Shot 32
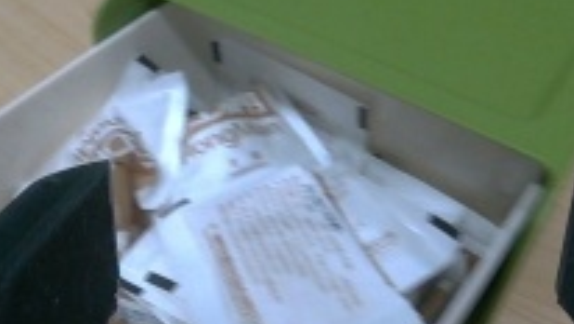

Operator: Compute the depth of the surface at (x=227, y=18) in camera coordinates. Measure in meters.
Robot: Roughly 0.178 m
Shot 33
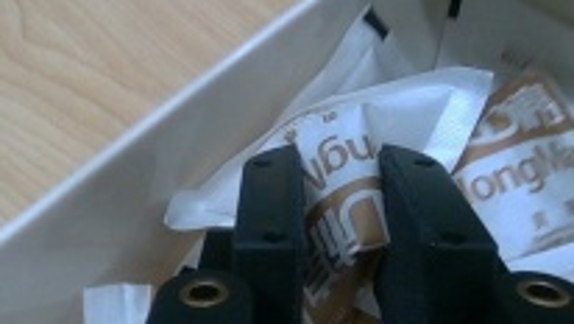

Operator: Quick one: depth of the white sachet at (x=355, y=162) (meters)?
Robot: Roughly 0.094 m
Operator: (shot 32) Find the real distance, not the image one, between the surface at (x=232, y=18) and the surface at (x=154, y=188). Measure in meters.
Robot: Roughly 0.055 m
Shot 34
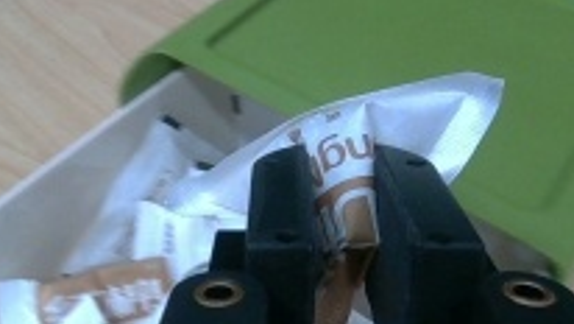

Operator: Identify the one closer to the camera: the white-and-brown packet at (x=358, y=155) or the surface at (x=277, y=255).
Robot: The surface at (x=277, y=255)
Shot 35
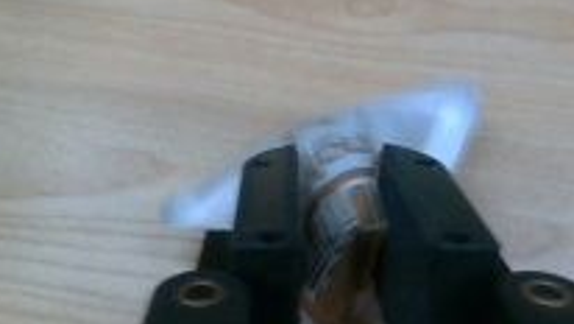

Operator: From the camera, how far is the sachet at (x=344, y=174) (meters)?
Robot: Roughly 0.098 m
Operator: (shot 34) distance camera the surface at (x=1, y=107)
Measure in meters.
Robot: Roughly 0.364 m
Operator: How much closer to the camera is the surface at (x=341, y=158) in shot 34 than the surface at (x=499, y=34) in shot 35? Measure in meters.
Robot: 0.043 m
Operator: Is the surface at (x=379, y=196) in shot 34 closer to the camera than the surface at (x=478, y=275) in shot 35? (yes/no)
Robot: No
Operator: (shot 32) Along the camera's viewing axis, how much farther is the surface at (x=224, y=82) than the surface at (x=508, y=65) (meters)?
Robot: Roughly 0.069 m
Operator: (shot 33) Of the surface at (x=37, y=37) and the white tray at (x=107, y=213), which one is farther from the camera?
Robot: The surface at (x=37, y=37)
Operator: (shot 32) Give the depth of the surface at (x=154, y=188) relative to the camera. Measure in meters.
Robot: Roughly 0.180 m
